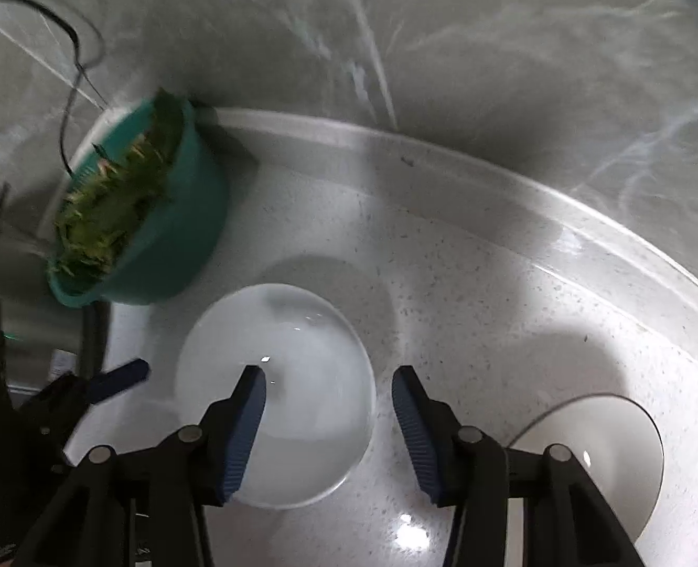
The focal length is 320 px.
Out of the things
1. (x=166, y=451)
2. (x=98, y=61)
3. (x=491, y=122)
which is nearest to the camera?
(x=166, y=451)

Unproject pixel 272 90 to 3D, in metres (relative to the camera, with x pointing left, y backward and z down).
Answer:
(0.052, -0.194, -0.138)

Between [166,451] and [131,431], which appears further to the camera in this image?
[131,431]

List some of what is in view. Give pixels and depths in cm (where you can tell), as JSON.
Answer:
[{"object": "flat plate", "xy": [603, 458]}, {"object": "table", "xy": [483, 295], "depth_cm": 17.7}, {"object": "cable", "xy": [74, 85]}, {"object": "white bowl", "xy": [276, 410], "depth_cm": 19.1}]

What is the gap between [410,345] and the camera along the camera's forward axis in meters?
0.18

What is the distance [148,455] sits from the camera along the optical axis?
63 millimetres

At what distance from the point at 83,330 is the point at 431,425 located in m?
0.32

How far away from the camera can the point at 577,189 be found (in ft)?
0.47

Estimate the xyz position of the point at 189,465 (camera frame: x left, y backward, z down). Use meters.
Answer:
(0.038, -0.062, 0.045)

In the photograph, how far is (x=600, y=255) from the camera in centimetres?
15.1

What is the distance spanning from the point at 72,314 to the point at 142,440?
0.463 feet

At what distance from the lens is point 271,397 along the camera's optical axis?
0.637ft

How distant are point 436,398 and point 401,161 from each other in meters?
0.14

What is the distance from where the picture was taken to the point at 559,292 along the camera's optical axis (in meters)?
0.16

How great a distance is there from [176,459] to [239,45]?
0.717 ft

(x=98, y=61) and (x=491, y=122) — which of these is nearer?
(x=491, y=122)

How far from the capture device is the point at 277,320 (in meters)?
0.19

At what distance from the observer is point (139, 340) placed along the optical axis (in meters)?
0.24
